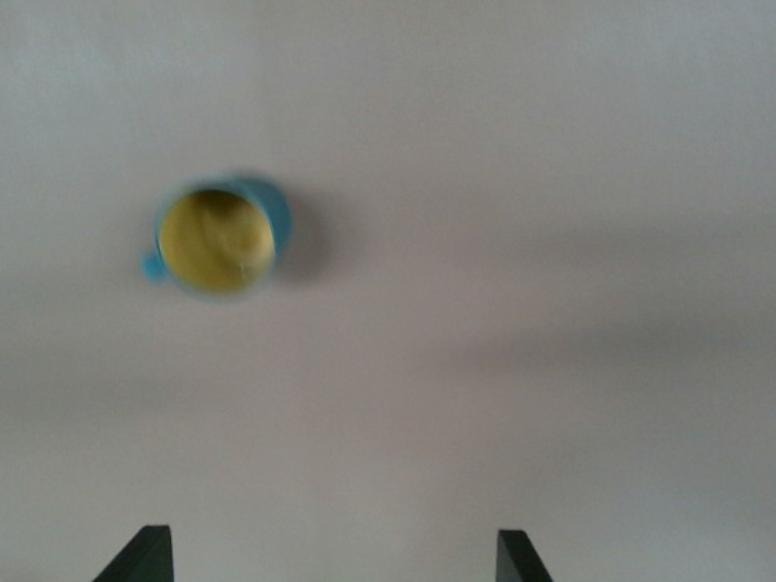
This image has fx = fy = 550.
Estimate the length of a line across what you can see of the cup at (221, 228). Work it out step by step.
Real size: about 9.0 cm
Endpoints: (203, 292), (236, 176)
Size in the image = sqrt((236 - 203)^2 + (292 - 176)^2) = 121 px
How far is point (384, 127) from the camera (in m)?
0.44
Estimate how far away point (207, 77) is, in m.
0.42
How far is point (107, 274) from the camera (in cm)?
48.2
